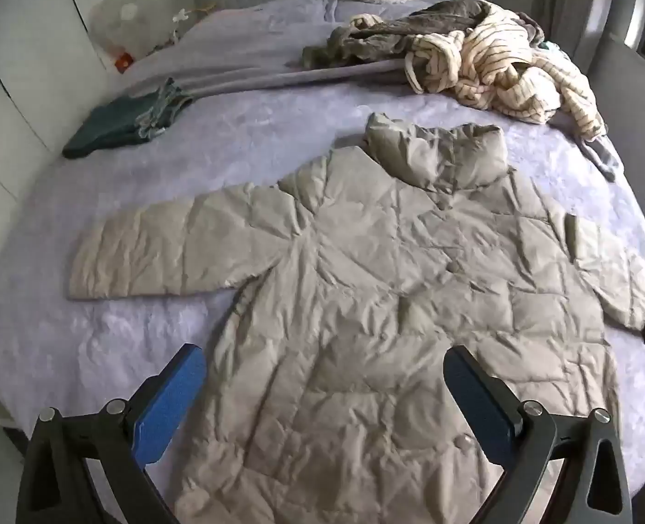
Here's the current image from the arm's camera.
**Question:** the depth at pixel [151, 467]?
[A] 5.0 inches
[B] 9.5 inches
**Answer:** B

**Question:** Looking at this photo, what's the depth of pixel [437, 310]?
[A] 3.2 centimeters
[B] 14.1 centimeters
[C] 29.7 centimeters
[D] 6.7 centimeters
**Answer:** C

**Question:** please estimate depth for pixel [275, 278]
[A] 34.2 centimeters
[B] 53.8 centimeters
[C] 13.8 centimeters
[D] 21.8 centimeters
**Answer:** A

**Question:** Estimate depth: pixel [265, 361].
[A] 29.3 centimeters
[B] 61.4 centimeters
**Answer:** A

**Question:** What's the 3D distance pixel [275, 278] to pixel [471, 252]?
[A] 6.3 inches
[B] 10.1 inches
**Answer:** B

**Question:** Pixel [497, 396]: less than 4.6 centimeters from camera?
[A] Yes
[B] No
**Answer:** B

